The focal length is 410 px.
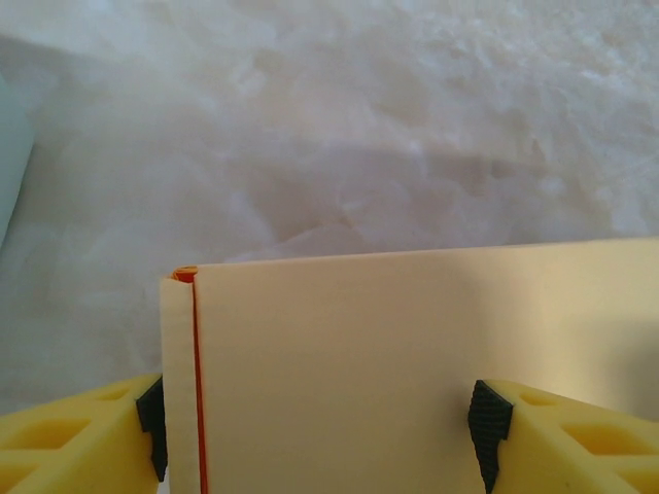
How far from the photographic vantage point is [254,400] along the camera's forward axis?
82mm

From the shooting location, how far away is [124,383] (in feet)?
0.28

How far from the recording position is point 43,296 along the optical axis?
12.8 cm

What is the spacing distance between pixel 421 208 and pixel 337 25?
0.323 ft

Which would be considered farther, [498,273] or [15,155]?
[15,155]

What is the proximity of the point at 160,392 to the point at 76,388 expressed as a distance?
59mm

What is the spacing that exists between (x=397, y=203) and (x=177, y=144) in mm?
94

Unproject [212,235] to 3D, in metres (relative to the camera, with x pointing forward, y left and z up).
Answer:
(0.149, 0.041, 0.006)

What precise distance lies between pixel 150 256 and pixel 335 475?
9.5 centimetres

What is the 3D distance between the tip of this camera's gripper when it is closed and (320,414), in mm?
9

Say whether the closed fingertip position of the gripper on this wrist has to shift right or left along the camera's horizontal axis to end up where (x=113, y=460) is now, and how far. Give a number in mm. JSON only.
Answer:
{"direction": "left", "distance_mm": 36}

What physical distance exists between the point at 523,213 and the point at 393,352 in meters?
0.14

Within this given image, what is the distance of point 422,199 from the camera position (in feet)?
0.60

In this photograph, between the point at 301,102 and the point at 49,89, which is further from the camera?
the point at 301,102

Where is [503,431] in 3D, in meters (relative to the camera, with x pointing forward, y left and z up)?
(0.079, -0.036, -0.036)

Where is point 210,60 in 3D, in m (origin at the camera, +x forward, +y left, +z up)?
(0.168, 0.047, 0.080)

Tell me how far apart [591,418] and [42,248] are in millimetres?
155

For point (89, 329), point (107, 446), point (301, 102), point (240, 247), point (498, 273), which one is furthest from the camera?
point (301, 102)

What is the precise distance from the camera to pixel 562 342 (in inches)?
4.13

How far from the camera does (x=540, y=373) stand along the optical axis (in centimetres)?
10.2

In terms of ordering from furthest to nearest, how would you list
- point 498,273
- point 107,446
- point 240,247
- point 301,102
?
point 301,102
point 240,247
point 498,273
point 107,446

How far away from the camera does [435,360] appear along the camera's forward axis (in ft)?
0.31

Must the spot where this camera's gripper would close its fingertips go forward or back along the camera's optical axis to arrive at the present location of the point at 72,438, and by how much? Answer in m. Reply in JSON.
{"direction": "back", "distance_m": 0.030}

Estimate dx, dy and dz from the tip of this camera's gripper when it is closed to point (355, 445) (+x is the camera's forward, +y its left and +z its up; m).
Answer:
(-0.007, -0.006, -0.008)

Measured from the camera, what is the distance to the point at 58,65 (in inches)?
5.83

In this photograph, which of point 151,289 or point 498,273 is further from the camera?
point 151,289

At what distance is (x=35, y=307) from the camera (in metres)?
0.13
